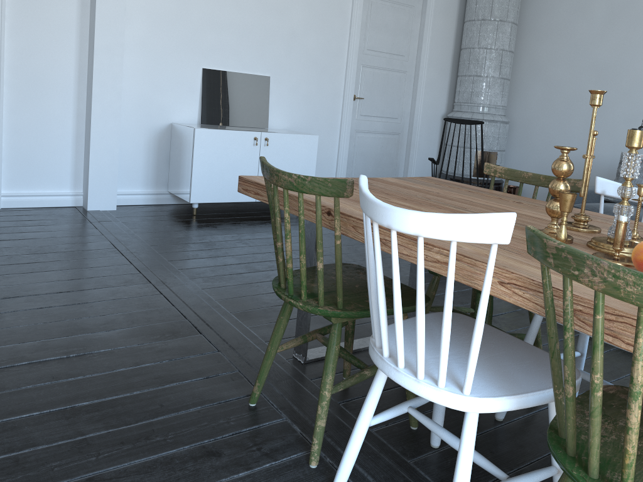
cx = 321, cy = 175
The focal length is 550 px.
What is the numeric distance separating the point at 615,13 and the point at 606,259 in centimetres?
530

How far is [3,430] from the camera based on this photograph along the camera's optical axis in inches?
62.3

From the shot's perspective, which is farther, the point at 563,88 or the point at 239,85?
the point at 563,88

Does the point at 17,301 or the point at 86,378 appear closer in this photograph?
the point at 86,378

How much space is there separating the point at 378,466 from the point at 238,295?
141cm

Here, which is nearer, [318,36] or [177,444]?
[177,444]

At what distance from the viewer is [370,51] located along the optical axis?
608 centimetres

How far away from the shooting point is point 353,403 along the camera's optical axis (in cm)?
190

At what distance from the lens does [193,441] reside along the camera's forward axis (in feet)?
5.30

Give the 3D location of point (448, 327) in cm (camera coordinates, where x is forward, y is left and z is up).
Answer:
(112, -26, -31)

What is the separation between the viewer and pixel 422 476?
155cm

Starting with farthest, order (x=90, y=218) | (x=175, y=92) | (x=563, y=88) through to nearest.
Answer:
(x=563, y=88) > (x=175, y=92) > (x=90, y=218)

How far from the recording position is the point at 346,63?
5.84 m

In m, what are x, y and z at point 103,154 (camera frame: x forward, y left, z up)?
(4.41, 1.74, 0.17)

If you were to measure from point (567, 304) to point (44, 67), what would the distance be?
433 centimetres

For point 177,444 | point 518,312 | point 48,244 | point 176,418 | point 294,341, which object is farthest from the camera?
point 48,244

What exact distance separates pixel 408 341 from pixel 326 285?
420 mm

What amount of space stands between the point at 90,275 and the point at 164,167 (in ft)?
6.84

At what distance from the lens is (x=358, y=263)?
363cm

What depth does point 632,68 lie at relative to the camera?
5492 millimetres

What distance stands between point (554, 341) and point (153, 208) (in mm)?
4215

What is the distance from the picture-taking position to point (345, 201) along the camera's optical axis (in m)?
1.73

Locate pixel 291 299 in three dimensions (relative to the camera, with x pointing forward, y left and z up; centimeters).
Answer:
(160, 9, -36)
